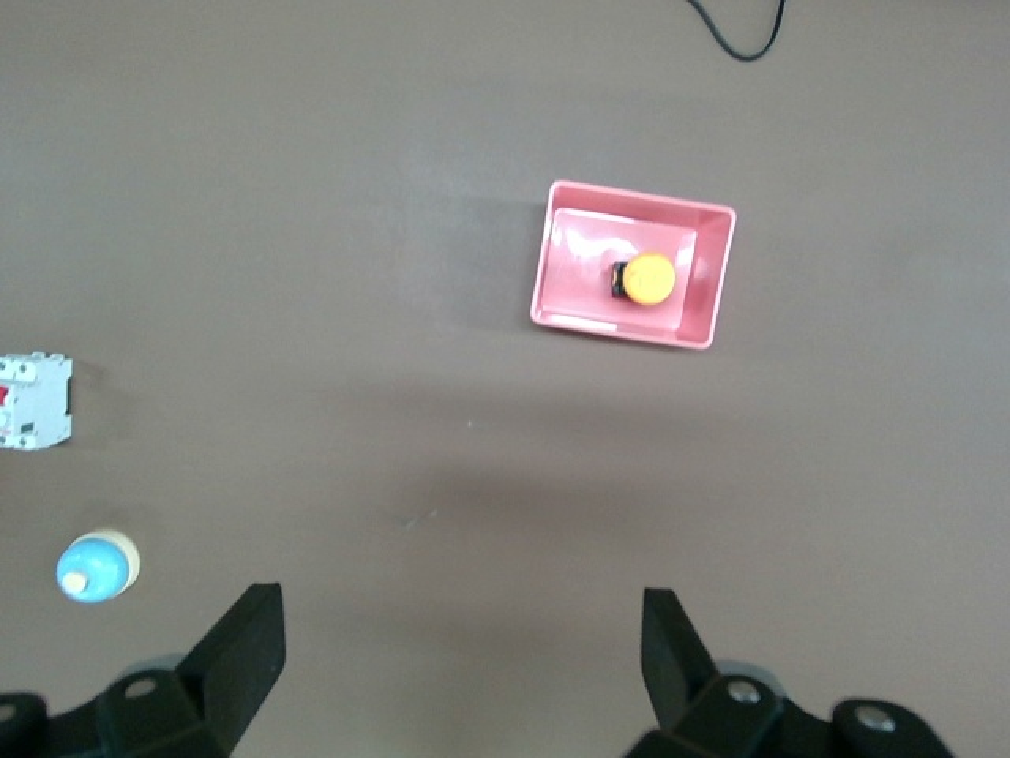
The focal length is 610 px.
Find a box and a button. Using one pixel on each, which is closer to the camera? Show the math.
Box: at (565, 269), depth ~ 54.0 cm
Button: at (646, 278), depth ~ 45.2 cm
Compare the depths: 45.2 < 54.0
Closer: button
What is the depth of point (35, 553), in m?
0.582
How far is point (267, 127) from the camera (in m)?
0.526
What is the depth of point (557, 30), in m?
0.514
